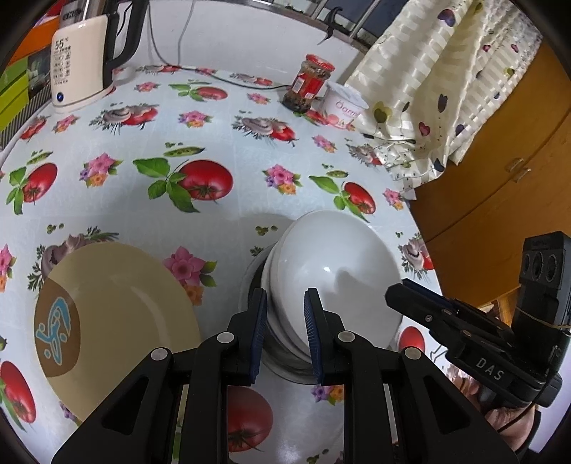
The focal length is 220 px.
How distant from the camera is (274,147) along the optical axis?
12.78 inches

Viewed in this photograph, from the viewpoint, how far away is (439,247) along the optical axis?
2.845ft

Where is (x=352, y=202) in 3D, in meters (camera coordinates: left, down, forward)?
(-0.109, -0.060, 0.334)

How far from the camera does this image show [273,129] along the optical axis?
0.355 meters

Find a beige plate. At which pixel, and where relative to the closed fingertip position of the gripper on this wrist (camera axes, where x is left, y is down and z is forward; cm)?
[118, 321], offset (12.6, 2.8, -0.8)

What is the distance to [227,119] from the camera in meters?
0.318

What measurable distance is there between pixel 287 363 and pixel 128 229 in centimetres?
18.8

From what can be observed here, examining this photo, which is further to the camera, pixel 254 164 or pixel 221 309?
pixel 254 164

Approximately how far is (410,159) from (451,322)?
67.2 cm

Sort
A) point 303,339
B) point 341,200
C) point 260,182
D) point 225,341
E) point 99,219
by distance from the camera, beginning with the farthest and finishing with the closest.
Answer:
point 341,200
point 260,182
point 99,219
point 303,339
point 225,341

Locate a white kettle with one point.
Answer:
(82, 57)

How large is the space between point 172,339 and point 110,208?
151mm

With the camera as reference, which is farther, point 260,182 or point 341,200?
point 341,200

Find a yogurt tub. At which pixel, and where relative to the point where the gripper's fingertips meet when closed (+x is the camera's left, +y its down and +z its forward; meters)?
(344, 105), offset (-0.138, -0.336, 0.284)

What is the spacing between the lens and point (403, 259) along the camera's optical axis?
12.66 inches

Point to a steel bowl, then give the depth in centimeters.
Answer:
(282, 361), 14.5 centimeters

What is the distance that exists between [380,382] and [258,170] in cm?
27.7

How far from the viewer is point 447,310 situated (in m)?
0.113

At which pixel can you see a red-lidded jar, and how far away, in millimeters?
(309, 84), 366 millimeters

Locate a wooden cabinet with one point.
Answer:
(500, 200)

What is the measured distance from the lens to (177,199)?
0.214m

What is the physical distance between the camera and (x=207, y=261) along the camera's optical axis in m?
0.197

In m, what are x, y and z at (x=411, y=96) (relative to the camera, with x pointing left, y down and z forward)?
(-0.394, -0.440, 0.484)
